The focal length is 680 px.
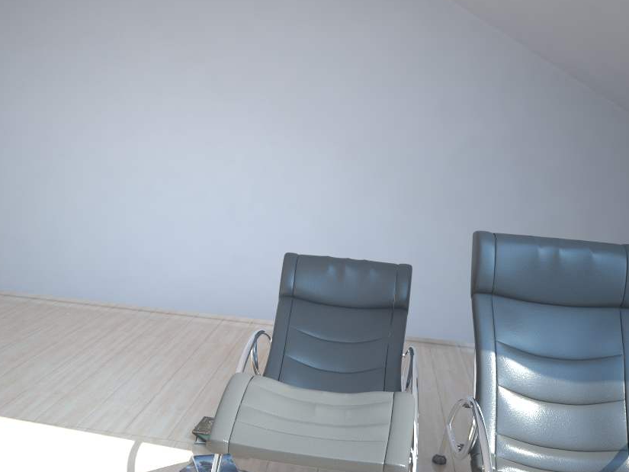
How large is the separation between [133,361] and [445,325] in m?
2.54

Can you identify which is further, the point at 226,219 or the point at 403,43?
the point at 226,219

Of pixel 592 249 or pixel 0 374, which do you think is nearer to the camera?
pixel 592 249

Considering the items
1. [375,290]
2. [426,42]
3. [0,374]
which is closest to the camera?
[375,290]

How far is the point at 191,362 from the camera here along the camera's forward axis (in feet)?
15.4

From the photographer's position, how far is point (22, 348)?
184 inches

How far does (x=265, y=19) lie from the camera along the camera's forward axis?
5405 millimetres

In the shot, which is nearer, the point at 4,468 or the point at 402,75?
the point at 4,468

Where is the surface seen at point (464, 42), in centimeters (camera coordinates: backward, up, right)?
(-528, 148, 115)

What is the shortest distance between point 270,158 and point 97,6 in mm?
1880

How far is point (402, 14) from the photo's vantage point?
17.4 ft

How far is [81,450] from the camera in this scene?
3307mm

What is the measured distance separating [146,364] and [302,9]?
2.97 m

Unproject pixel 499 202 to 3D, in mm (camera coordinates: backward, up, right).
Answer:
(-5422, 263, 1460)

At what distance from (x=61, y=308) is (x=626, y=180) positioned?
4.70m

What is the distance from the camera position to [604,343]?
298cm

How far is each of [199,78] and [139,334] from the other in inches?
83.6

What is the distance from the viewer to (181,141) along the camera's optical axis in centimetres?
562

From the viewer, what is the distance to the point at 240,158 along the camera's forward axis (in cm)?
558

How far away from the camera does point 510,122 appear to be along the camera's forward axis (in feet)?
17.5

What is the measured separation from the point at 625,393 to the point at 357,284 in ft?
4.77

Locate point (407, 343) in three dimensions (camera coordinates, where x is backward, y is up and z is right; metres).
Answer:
(-5.57, -0.88, 0.76)

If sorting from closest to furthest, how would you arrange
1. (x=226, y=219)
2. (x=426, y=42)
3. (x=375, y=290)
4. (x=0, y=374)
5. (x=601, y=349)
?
1. (x=601, y=349)
2. (x=375, y=290)
3. (x=0, y=374)
4. (x=426, y=42)
5. (x=226, y=219)
